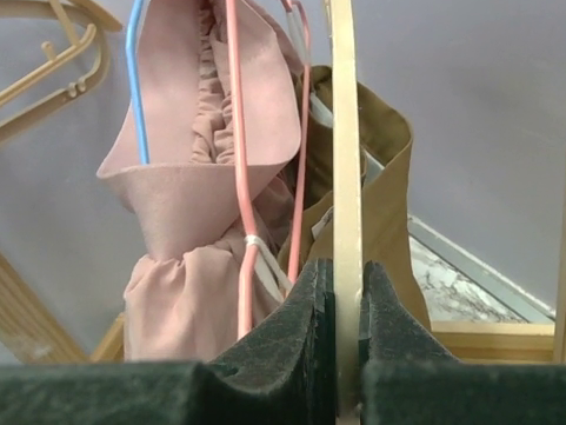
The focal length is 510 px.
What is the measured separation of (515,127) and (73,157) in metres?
0.485

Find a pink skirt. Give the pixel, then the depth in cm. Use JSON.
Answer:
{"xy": [186, 192], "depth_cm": 22.9}

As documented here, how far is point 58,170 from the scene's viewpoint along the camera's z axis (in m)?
0.610

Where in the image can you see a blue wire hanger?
(133, 52)

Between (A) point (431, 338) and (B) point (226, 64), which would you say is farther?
(B) point (226, 64)

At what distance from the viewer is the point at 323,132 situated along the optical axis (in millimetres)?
333

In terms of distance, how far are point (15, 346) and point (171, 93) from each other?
0.352 metres

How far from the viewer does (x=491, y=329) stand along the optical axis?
0.541 m

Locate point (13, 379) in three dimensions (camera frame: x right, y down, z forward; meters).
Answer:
(-0.017, 0.011, 0.037)

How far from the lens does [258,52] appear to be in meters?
0.337

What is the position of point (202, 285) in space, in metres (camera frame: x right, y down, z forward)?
(-0.031, 0.030, 0.216)

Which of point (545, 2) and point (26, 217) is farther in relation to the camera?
point (26, 217)

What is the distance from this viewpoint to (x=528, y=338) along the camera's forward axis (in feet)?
1.700

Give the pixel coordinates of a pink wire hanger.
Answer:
(234, 98)

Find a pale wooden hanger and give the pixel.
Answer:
[339, 98]

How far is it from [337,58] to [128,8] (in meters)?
0.488

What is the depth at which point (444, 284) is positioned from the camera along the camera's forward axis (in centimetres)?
66.9

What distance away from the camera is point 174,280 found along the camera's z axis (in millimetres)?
217

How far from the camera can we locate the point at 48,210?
2.054 ft

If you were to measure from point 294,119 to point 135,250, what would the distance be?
44.3 centimetres

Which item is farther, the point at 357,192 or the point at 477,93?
the point at 477,93
